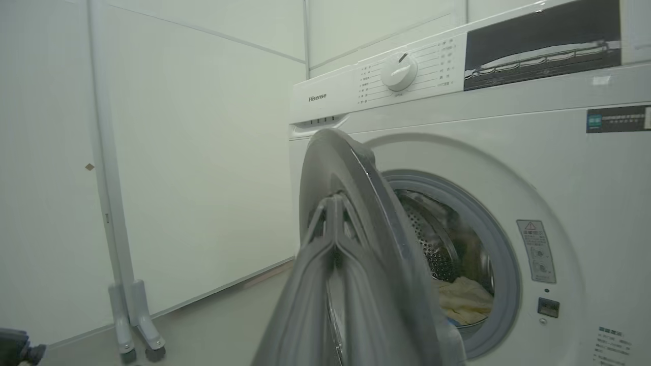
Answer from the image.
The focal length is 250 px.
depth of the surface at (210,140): 963 mm
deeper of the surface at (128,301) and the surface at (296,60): The surface at (296,60)
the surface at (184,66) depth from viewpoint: 878 mm
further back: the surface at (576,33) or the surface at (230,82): The surface at (230,82)
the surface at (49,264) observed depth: 673 mm
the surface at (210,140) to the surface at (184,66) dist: 270 mm
